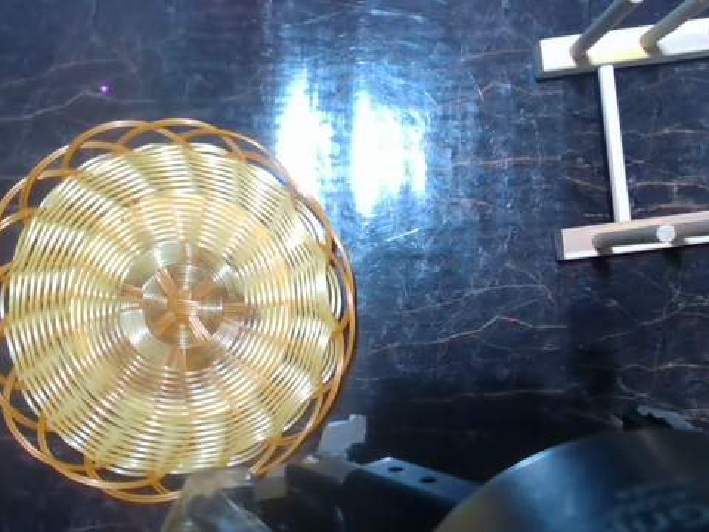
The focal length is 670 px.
### Compute the norm of the vector from the surface at <83, 319> to the surface at <482, 56>.
I'd say 0.296 m.

### I'd like the distance from the camera to the surface at <403, 40>.
The camera is 0.422 m from the surface at <403, 40>.

### Are the camera and the surface at <303, 268> separated by more than 0.3 m?
yes

### What distance separates the surface at <446, 229> from the camera?
Depth: 0.422 m.

### What is the depth value of the surface at <92, 246>?
That's 0.415 m.

### From the viewpoint of this shot, is the surface at <482, 56> under 0.85 m away?
yes

### Now find how far the surface at <446, 229> is from the surface at <303, 268>.
~0.094 m

### Please tell me the depth of the surface at <83, 319> as seen from the camera.
0.417 m or so.

